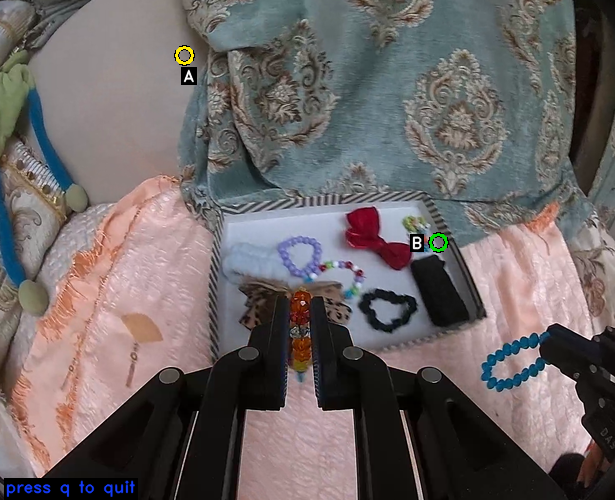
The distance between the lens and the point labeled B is 36 centimeters.
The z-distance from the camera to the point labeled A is 30 centimeters.
